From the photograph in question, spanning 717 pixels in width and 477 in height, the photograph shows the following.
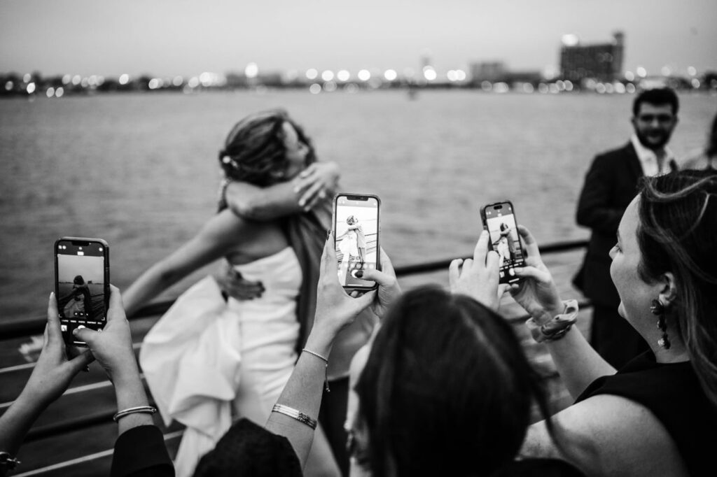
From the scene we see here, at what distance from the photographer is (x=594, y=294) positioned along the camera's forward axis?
12.9ft

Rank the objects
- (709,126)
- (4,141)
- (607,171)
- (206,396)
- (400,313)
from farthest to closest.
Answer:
(4,141) → (709,126) → (607,171) → (206,396) → (400,313)

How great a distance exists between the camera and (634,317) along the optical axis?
1518 mm

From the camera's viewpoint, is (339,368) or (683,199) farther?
(339,368)

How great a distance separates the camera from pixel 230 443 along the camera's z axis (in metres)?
1.00

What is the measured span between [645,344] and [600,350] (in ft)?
4.32

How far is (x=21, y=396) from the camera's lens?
1.38 metres

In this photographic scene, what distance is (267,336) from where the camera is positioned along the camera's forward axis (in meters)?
2.64

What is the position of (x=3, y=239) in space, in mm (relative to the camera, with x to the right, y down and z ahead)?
(-23937, 71, 40094)

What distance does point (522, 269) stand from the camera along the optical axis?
1814 millimetres

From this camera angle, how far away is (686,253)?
1318mm

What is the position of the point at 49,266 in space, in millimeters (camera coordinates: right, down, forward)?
(-18003, 1651, 34594)

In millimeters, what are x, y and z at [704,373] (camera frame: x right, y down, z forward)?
(760, 297, 1304)

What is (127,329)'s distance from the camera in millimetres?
1438

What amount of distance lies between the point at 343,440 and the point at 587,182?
2.37 meters

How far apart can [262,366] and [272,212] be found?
68cm

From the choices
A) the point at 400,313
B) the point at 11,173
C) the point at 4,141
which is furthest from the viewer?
the point at 4,141

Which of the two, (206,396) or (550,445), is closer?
(550,445)

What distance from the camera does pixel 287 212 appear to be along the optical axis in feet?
8.59

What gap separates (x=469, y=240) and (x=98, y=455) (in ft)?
111

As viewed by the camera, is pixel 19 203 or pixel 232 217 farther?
pixel 19 203

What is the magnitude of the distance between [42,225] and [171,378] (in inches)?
1864

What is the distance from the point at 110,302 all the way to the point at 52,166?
77097mm
